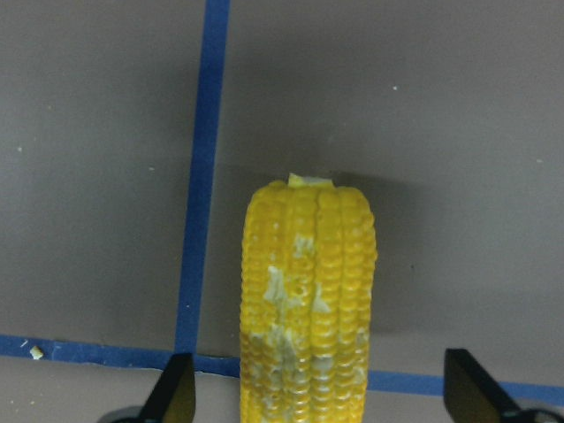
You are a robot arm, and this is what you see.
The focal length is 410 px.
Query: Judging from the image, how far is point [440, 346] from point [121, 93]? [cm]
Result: 18.4 cm
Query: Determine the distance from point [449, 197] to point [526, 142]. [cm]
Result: 4.2 cm
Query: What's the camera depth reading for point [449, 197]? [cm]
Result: 18.4 cm
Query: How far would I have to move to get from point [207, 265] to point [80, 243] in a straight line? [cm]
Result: 5.7 cm
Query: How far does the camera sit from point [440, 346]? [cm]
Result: 19.3 cm
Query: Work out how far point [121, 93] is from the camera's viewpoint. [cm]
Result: 17.6 cm
